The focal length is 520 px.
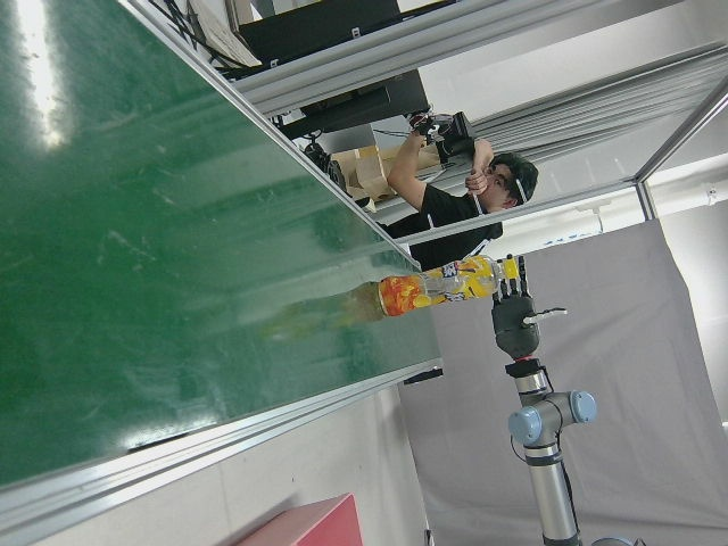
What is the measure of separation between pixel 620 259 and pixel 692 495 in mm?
703

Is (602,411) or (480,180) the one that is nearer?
(602,411)

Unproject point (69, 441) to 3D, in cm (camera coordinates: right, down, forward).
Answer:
(-10.8, 6.2, 19.2)

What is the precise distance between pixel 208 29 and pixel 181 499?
92.2cm

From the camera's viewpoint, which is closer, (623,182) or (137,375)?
(137,375)

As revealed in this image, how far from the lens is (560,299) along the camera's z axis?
1.638 metres

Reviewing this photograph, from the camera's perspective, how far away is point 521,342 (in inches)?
52.37

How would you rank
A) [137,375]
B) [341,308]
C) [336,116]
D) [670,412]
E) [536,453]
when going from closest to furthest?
1. [137,375]
2. [341,308]
3. [536,453]
4. [336,116]
5. [670,412]

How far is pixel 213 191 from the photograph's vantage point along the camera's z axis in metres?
0.350

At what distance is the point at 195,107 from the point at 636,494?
1.664m

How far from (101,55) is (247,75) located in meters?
0.446

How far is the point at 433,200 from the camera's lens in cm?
196.6

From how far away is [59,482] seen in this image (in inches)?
7.27

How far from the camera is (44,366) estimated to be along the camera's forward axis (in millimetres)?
186

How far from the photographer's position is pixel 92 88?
0.820 feet

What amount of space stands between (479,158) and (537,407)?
3.760ft

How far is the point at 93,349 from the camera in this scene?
0.692 ft

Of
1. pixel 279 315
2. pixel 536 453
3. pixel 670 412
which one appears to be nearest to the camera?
pixel 279 315

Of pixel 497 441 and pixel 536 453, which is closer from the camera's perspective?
pixel 536 453

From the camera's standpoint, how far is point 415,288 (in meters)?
0.919

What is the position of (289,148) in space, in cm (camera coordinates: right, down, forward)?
(-8.1, -13.3, 56.2)

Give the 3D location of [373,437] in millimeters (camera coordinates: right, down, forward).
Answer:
(21, 417, 1328)

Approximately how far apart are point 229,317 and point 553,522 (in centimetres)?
110.2
